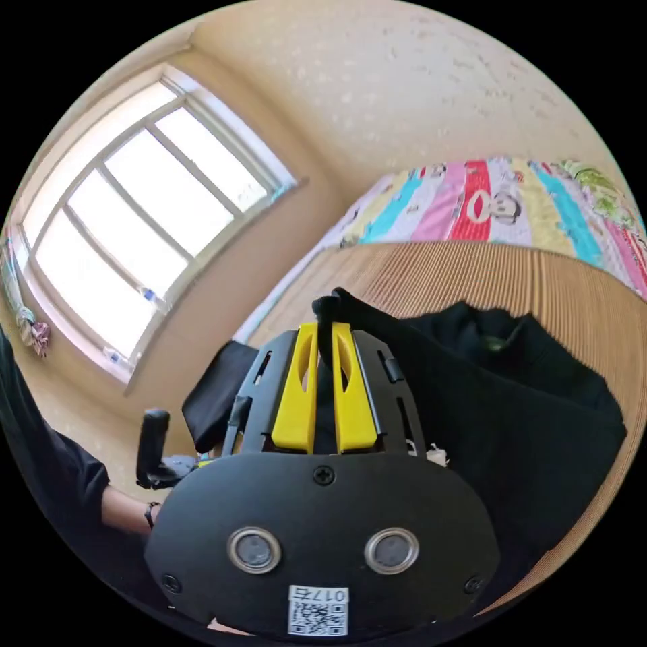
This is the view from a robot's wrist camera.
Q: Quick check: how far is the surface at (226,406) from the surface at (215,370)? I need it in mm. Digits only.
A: 174
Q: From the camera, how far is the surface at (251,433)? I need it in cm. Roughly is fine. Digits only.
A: 6
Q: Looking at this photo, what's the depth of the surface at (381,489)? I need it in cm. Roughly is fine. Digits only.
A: 4
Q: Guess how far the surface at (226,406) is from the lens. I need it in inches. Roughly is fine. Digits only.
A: 14
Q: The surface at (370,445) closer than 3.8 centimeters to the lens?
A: No.
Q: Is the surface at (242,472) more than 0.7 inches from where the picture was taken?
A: Yes.
